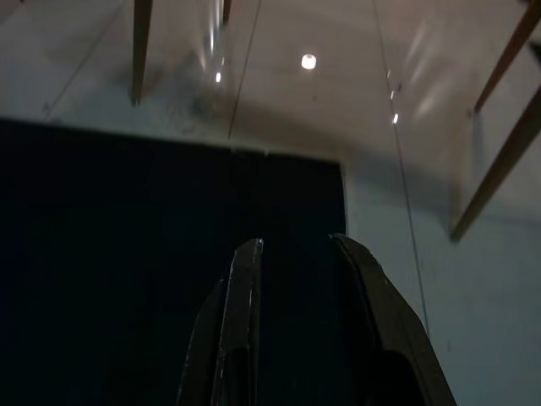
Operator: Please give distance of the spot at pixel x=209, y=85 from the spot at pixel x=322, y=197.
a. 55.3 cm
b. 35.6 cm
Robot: a
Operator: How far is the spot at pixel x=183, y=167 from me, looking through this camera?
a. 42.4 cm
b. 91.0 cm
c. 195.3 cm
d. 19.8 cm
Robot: b
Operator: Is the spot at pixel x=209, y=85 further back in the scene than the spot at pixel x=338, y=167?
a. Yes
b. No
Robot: a
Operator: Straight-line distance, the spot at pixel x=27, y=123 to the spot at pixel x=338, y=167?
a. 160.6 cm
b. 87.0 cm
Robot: b
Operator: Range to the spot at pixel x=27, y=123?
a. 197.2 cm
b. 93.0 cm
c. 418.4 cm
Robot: b
